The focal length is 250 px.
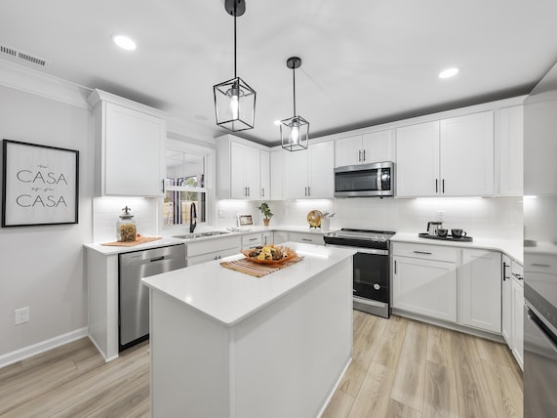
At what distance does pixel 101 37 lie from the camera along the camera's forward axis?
1.70m

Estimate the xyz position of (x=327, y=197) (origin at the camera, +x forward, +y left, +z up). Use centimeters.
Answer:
(395, -75, 17)

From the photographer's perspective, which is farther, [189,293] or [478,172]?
[478,172]

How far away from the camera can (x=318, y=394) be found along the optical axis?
5.26 feet

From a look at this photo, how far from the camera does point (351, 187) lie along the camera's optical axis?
141 inches

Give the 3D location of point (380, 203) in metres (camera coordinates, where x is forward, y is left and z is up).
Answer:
(3.75, -1.50, 0.08)

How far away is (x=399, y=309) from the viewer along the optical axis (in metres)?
3.07

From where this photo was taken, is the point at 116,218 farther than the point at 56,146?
Yes

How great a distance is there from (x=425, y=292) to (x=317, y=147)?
244cm

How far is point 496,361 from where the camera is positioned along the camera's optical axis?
2241 mm

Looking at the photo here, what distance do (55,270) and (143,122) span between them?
5.56ft

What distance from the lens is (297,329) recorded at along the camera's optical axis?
1374 mm

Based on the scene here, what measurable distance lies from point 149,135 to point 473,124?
141 inches

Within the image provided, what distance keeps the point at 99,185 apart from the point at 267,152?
282 cm

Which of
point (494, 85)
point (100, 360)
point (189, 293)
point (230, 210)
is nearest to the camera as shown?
point (189, 293)

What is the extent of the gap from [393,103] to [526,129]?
1.98 m

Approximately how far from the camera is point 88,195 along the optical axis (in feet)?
8.10

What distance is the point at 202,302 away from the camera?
1.06 metres

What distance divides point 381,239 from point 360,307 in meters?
0.92

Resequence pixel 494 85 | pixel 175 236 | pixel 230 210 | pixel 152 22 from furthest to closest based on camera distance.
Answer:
pixel 230 210
pixel 175 236
pixel 494 85
pixel 152 22

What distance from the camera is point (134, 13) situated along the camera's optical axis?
1.50 metres

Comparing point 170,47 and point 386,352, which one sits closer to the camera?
point 170,47

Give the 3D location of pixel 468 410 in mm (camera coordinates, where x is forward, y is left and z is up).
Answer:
(1709, -1246, -1327)
